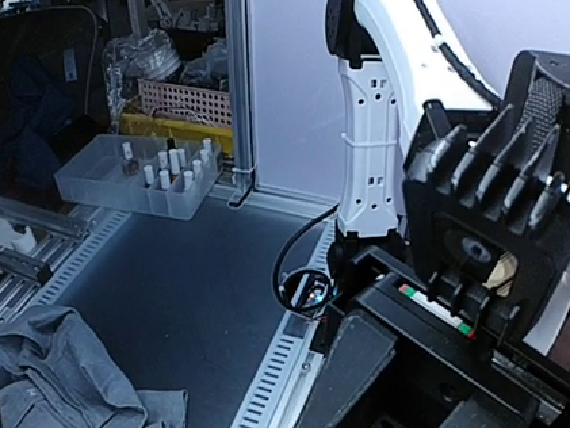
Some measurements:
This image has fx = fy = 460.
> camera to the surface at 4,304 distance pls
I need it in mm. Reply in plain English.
In this image, the depth of the surface at 4,304 is roughly 621 mm.
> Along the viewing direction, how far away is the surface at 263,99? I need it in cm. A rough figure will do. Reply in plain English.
The distance from the camera to the surface at 263,99 is 73 cm.
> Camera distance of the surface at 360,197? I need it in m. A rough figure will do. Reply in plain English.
In this image, the depth of the surface at 360,197 is roughly 0.48 m.
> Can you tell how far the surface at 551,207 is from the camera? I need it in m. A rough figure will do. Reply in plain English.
The surface at 551,207 appears at a camera distance of 0.07 m.
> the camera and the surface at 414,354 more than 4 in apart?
Yes
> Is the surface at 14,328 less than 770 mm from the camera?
Yes
